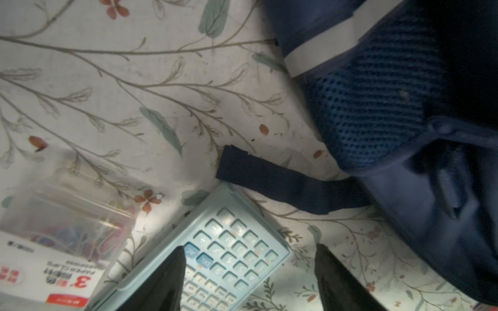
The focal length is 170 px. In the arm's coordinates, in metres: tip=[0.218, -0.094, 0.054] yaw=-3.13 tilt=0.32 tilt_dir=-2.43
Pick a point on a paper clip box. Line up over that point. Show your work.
Paper clip box: at (62, 242)
Spot straight below the gripper: (237, 222)
Gap right in the picture ≈ -0.091 m
Gap up in the picture ≈ 0.012 m (measured parallel to the ground, though from here the point appears below the landing spot)
Picture right, in the arm's axes = (cos(yaw), sin(yaw)) = (cos(-3.13), sin(-3.13)) = (-1.000, -0.012)
Picture up, in the arm's axes = (-sin(yaw), cos(yaw)) = (0.012, -1.000)
Move = gap right × picture right + gap up × picture up = -0.091 × (-1.000, -0.012) + 0.012 × (0.012, -1.000) = (0.091, -0.011) m
Goal = tip + move = (0.218, -0.094) + (0.091, -0.011) = (0.309, -0.105) m
Length of the move = √(0.091² + (-0.011)²) = 0.092 m
Lined up already (within 0.02 m)? 0.092 ≥ 0.02, so no
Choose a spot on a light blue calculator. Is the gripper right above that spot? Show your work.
Light blue calculator: at (229, 250)
Spot straight below the gripper: (237, 222)
Gap right in the picture ≈ -0.006 m
Gap up in the picture ≈ -0.022 m
Picture right, in the arm's axes = (cos(yaw), sin(yaw)) = (cos(-3.13), sin(-3.13)) = (-1.000, -0.012)
Picture up, in the arm's axes = (-sin(yaw), cos(yaw)) = (0.012, -1.000)
Move = gap right × picture right + gap up × picture up = -0.006 × (-1.000, -0.012) + (-0.022) × (0.012, -1.000) = (0.006, 0.022) m
Goal = tip + move = (0.218, -0.094) + (0.006, 0.022) = (0.224, -0.072) m
Length of the move = √(0.006² + 0.022²) = 0.023 m
Lined up (within 0.02 m)? 0.023 ≥ 0.02, so no
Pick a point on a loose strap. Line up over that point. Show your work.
Loose strap: at (269, 183)
Spot straight below the gripper: (237, 222)
Gap right in the picture ≈ 0.024 m
Gap up in the picture ≈ 0.024 m
Picture right, in the arm's axes = (cos(yaw), sin(yaw)) = (cos(-3.13), sin(-3.13)) = (-1.000, -0.012)
Picture up, in the arm's axes = (-sin(yaw), cos(yaw)) = (0.012, -1.000)
Move = gap right × picture right + gap up × picture up = 0.024 × (-1.000, -0.012) + 0.024 × (0.012, -1.000) = (-0.024, -0.024) m
Goal = tip + move = (0.218, -0.094) + (-0.024, -0.024) = (0.194, -0.118) m
Length of the move = √((-0.024)² + (-0.024)²) = 0.034 m
Lined up already (within 0.02 m)? 0.034 ≥ 0.02, so no
